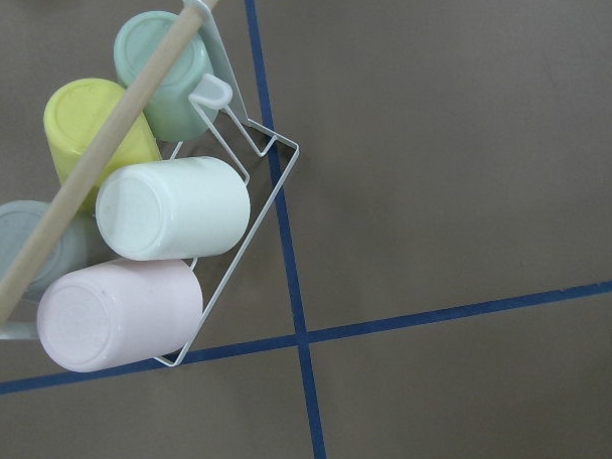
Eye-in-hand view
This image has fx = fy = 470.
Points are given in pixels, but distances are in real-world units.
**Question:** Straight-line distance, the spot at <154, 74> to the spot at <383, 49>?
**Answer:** around 26.5 centimetres

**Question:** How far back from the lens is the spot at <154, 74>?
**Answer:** around 28.2 centimetres

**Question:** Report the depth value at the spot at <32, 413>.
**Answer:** around 41.2 centimetres

